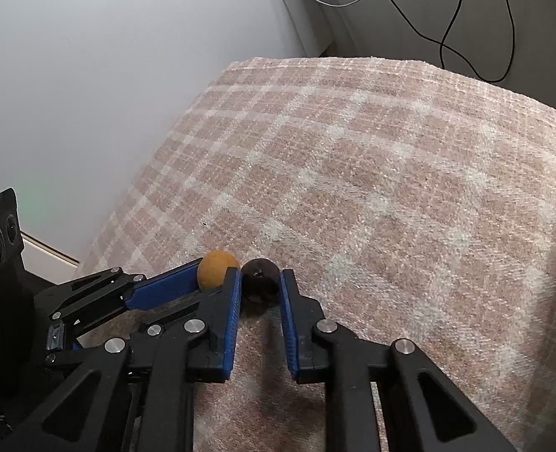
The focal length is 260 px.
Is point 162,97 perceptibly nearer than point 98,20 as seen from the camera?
No

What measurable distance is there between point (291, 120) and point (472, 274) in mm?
159

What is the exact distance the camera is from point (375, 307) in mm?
109

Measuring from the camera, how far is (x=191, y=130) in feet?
0.816

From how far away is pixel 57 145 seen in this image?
0.201m

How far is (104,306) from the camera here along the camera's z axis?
0.126 metres

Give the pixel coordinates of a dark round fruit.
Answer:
(261,280)

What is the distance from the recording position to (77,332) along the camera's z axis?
113 mm

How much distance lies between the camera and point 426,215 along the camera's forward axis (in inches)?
4.53

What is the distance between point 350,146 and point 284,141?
0.050 meters

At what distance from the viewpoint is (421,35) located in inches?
11.72

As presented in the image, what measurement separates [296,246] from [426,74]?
16.3 cm

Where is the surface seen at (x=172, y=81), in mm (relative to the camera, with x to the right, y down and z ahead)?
(-132, -183, 272)

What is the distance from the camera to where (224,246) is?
0.532ft

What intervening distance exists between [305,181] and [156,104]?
236mm

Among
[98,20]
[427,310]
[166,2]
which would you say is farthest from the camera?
[166,2]

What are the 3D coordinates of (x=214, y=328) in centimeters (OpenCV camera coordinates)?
(-2.1, 3.5, 8.1)

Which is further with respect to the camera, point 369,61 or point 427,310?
point 369,61
